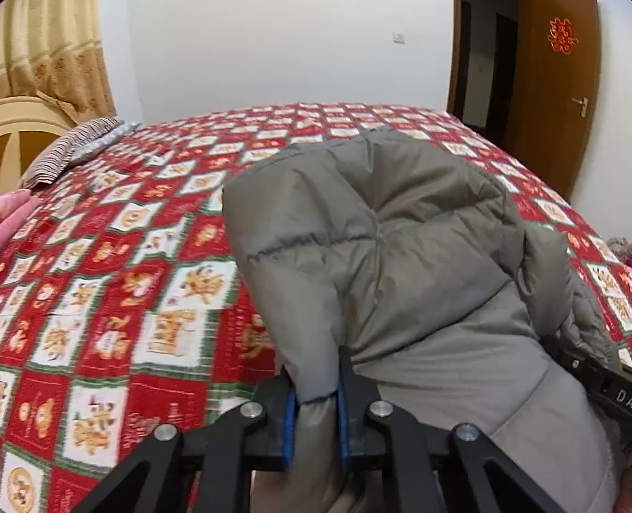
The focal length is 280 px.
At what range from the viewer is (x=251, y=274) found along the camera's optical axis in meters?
0.11

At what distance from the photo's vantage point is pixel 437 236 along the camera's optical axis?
0.15 meters

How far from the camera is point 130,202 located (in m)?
0.44

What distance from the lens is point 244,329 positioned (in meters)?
0.23

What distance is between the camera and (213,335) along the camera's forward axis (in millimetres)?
224

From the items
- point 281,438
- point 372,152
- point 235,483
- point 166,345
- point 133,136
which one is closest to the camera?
point 235,483

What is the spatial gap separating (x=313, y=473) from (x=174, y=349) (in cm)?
18.3

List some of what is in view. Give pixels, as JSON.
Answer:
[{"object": "brown door", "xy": [555, 76]}, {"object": "striped pillow", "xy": [71, 149]}]

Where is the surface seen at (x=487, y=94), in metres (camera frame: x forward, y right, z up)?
(2.994, 2.407, 2.384)

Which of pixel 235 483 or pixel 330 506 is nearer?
pixel 235 483

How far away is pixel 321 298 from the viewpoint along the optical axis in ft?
0.36

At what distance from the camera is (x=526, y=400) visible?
9.7 cm

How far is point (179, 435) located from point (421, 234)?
144 millimetres

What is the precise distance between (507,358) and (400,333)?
64 millimetres

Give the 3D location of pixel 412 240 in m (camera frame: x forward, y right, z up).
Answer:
(0.145, 0.052, 0.009)

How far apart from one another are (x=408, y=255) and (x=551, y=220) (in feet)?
1.46

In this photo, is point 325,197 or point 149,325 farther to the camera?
point 149,325

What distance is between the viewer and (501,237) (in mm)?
160
